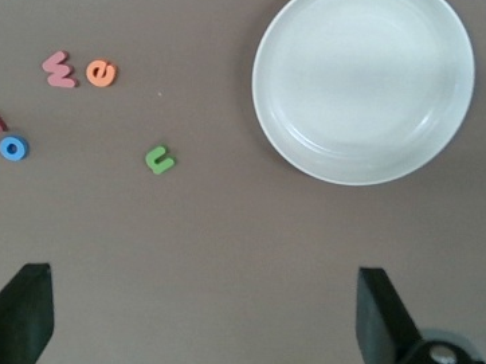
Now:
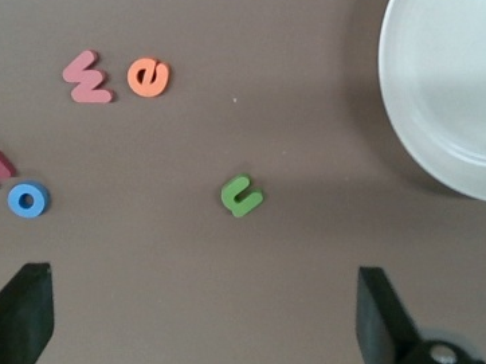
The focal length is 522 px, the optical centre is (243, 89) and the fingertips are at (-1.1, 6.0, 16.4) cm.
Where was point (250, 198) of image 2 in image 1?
[165, 162]
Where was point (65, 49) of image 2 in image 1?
[45, 48]
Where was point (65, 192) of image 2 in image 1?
[39, 145]
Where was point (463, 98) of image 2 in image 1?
[315, 109]
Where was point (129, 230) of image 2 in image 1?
[82, 175]
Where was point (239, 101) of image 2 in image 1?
[162, 95]
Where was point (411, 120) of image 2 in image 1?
[277, 120]
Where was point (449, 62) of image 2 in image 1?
[307, 83]
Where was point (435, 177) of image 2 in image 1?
[289, 162]
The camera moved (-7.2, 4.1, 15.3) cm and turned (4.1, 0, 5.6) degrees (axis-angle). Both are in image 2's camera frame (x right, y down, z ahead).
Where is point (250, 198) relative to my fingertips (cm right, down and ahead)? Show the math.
Same point in image 1: (165, 162)
Lens distortion: small
Corrected for the turn = (165, 162) rotated by (-4.1, 0, -5.6) degrees = (173, 208)
Parallax in x = 173 − 250 = -77 px
Pixels from centre = 173 − 243 = -70 px
Depth = (focal length × move right − pixels from centre × move ahead) ÷ parallax = (522 × (-7.2) − (-70) × 15.3) ÷ (-77) = (-3758.4 − (-1071)) ÷ (-77) = -2687.4 ÷ (-77) = 34.9 cm
Right of the camera = (x − centre x) × depth ÷ focal length = (250 − 243) × 34.9 ÷ 522 = 0.5 cm
Down from the camera = (y − centre y) × depth ÷ focal length = (198 − 89) × 34.9 ÷ 522 = 7.3 cm
Offset = (right, down, depth) − fingertips = (0.5, 7.3, 34.9) − (-1.1, 6.0, 16.4) = (1.6, 1.3, 18.5) cm
Between the fingers? no
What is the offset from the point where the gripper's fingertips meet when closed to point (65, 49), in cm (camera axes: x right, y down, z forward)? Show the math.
Same point in image 1: (45, 48)
Lens distortion: small
Corrected for the turn = (45, 48) rotated by (-4.1, 0, -5.6) degrees = (44, 105)
Parallax in y = 105 − 49 = 56 px
Pixels from centre = 105 − 89 = 16 px
Depth = (focal length × move down − pixels from centre × move ahead) ÷ parallax = (522 × 4.1 − 16 × 15.3) ÷ 56 = (2140.2 − 244.8) ÷ 56 = 1895.4 ÷ 56 = 33.8 cm
Right of the camera = (x − centre x) × depth ÷ focal length = (65 − 243) × 33.8 ÷ 522 = -11.5 cm
Down from the camera = (y − centre y) × depth ÷ focal length = (49 − 89) × 33.8 ÷ 522 = -2.6 cm
Offset = (right, down, depth) − fingertips = (-11.5, -2.6, 33.8) − (-1.1, 6.0, 16.4) = (-10.4, -8.6, 17.4) cm
Between the fingers? no
